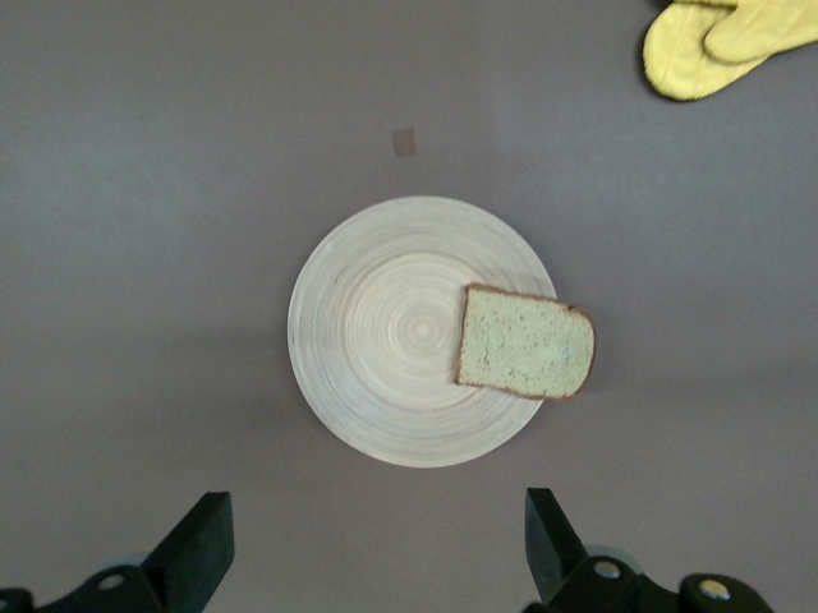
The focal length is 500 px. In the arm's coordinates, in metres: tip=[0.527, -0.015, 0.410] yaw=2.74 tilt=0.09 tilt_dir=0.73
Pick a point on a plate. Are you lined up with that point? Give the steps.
Plate: at (378, 294)
Spot straight below the gripper: (418, 305)
Offset right in the picture ≈ -0.045 m
Offset up in the picture ≈ 0.014 m
Picture right, in the arm's axes = (cos(yaw), sin(yaw)) = (cos(2.74), sin(2.74)) = (-0.920, 0.391)
Picture up, in the arm's axes = (-sin(yaw), cos(yaw)) = (-0.391, -0.920)
Move = offset right × picture right + offset up × picture up = -0.045 × (-0.920, 0.391) + 0.014 × (-0.391, -0.920) = (0.036, -0.030) m
Goal = tip + move = (0.527, -0.015) + (0.036, -0.030) = (0.563, -0.045) m
Length of the move = √(0.036² + (-0.030)²) = 0.047 m
Lined up (within 0.02 m)? 0.047 ≥ 0.02, so no
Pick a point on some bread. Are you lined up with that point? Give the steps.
Bread: at (527, 345)
Spot straight below the gripper: (418, 305)
Offset right in the picture ≈ 0.117 m
Offset up in the picture ≈ -0.038 m
Picture right, in the arm's axes = (cos(yaw), sin(yaw)) = (cos(2.74), sin(2.74)) = (-0.920, 0.391)
Picture up, in the arm's axes = (-sin(yaw), cos(yaw)) = (-0.391, -0.920)
Move = offset right × picture right + offset up × picture up = 0.117 × (-0.920, 0.391) + (-0.038) × (-0.391, -0.920) = (-0.093, 0.081) m
Goal = tip + move = (0.527, -0.015) + (-0.093, 0.081) = (0.434, 0.066) m
Length of the move = √((-0.093)² + 0.081²) = 0.123 m
Lined up (within 0.02 m)? 0.123 ≥ 0.02, so no
